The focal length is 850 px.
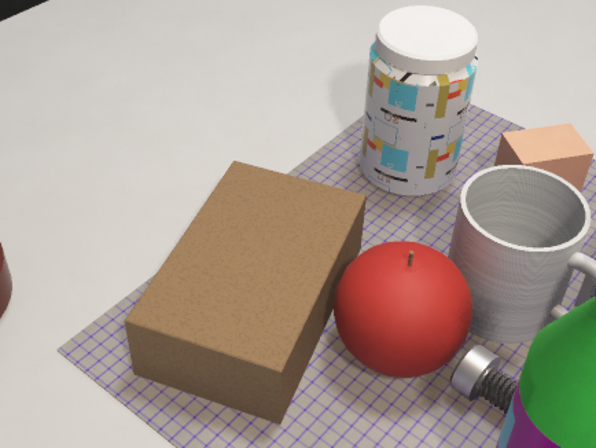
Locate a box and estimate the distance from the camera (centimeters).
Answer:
(247,290), 49.9 centimeters

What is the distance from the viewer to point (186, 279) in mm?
504

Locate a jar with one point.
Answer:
(418,99)

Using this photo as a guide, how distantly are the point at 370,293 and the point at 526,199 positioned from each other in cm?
14.1

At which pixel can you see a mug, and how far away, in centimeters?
(510, 271), 49.8 centimeters

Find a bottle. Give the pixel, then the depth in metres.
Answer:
[585,411], 0.339 metres

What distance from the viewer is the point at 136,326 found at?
0.480m

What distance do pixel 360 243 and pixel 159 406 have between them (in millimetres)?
180

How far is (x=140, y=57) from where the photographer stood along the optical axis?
771 millimetres

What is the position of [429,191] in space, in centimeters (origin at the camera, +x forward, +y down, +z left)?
(63.2, -2.4, -9.7)

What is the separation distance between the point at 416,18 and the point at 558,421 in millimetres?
327

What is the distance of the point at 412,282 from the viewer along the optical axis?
1.563ft

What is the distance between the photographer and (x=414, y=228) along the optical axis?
61.5 cm

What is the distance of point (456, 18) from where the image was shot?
1.933 ft

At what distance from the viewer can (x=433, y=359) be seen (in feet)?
1.582

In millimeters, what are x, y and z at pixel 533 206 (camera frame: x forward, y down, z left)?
(554, -11, -153)

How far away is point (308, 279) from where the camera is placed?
50.6cm

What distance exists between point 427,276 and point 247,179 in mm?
152
